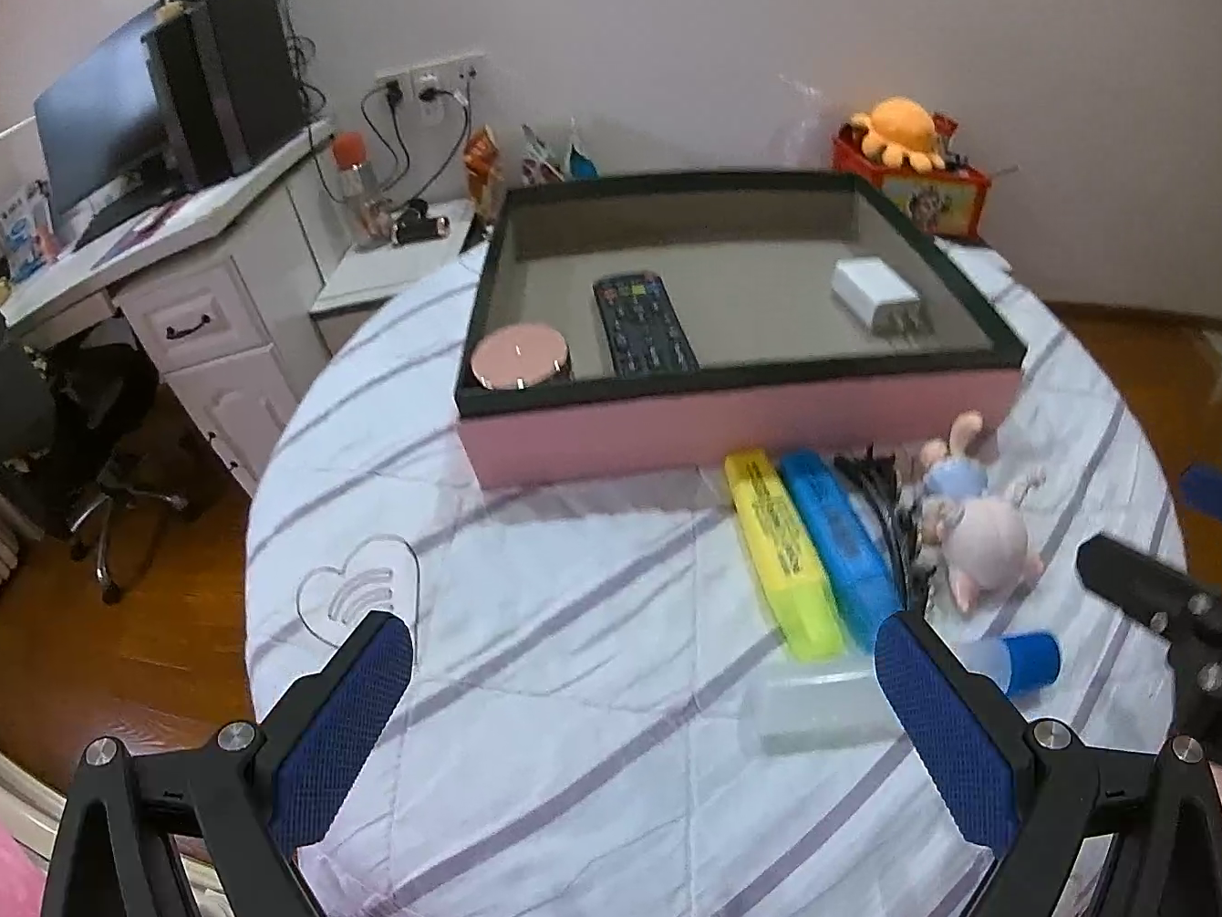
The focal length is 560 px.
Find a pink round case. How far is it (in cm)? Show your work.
Position in the image: (521, 358)
Endpoints: (469, 370), (566, 343)
Size in the image = √((566 - 469)² + (370 - 343)²) = 101 px
Real size ≈ 4.4 cm
Depth = focal length · real size / size in the image = 560 · 4.4 / 101 = 24.4 cm
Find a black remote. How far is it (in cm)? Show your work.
Position in the image: (642, 323)
Endpoints: (605, 337), (677, 317)
Size in the image = √((677 - 605)² + (337 - 317)²) = 75 px
Real size ≈ 4.3 cm
Depth = focal length · real size / size in the image = 560 · 4.3 / 75 = 32.1 cm
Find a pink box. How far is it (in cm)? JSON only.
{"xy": [743, 420], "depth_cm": 24.6}
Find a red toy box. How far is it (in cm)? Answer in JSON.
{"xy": [921, 182], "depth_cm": 96.7}
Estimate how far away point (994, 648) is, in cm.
17.0
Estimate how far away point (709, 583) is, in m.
0.224
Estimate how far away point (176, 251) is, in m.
0.613
